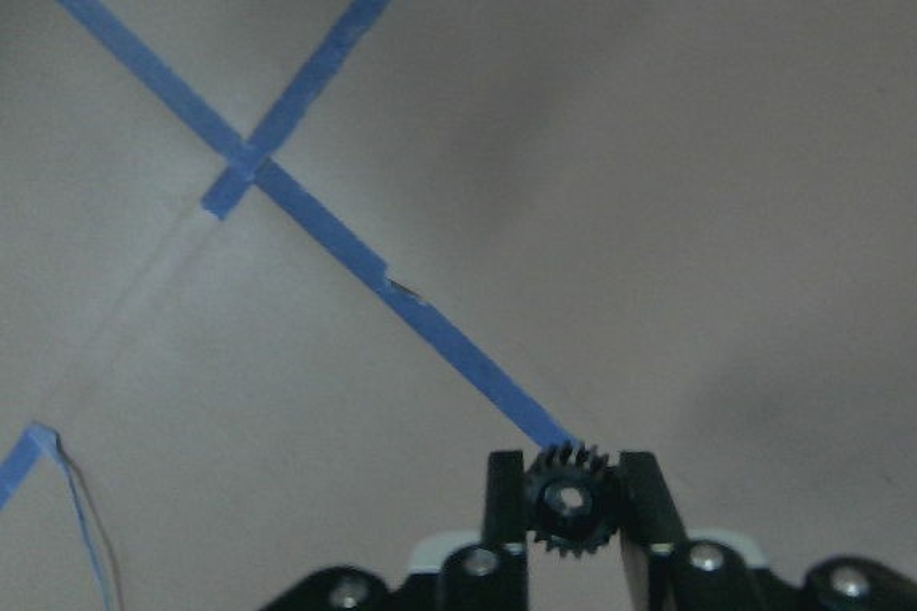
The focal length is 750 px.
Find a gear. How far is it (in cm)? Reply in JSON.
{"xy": [571, 486], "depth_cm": 14.5}
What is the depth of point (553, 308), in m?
0.222
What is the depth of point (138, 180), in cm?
24.2
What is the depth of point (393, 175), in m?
0.226
